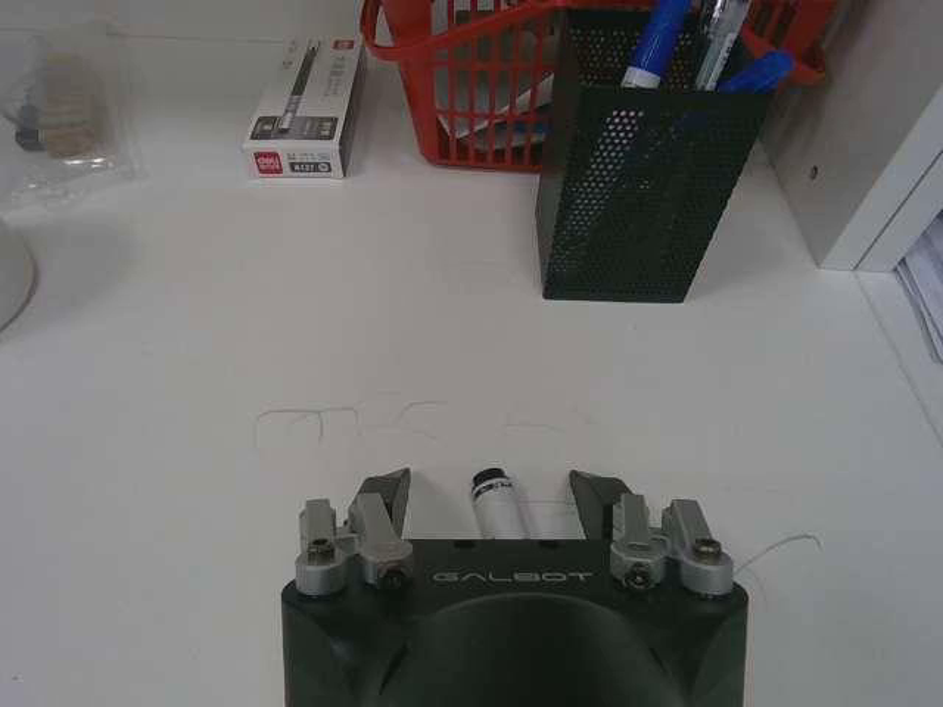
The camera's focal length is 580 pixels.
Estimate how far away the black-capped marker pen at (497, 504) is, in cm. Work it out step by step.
Physical size ≈ 1.7 cm
Edge pixels: (473, 510), (518, 500)
Size in pixels = √((518 - 473)² + (510 - 500)²) = 46 px
Depth = focal length · physical size / size in pixels = 580 · 1.7 / 46 = 21.4 cm
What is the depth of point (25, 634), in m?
0.20
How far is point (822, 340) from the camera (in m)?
0.28
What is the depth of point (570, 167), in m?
0.23
